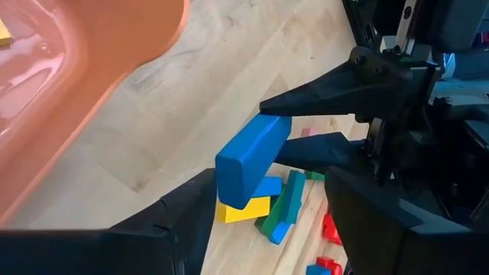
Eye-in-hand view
- Is the blue block near <245, 157> displaced by more than 0.03 m from the gripper's pointing axis? Return JSON.
- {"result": false}
- Hey, the place where the blue block near <245, 157> is: how would the orange bin near <84, 40> have to move to get there, in the camera's left/right, up/down and forward/back? I need it in m. Count right and down and forward as positive. Return JSON.
- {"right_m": 0.121, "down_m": 0.082, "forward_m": -0.071}
